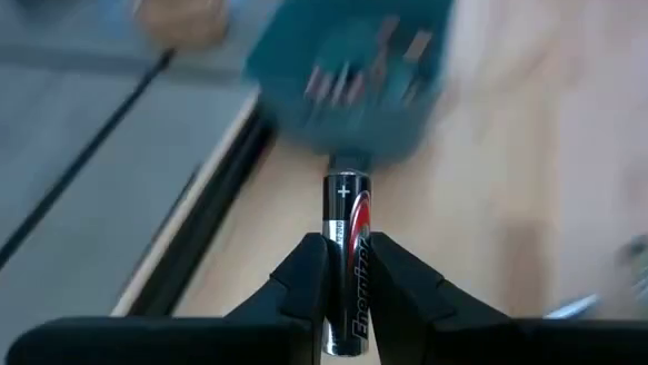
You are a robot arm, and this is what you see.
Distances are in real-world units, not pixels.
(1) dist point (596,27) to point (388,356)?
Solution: approx 0.42 m
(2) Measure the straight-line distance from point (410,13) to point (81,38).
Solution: It comes to 2.69 m.
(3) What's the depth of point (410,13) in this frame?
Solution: Depth: 0.37 m.
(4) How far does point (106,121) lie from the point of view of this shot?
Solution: It's 1.76 m away.
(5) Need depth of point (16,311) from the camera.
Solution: 1.20 m.
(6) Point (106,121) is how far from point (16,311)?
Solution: They're about 0.93 m apart.
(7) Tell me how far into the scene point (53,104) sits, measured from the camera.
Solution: Around 1.92 m.
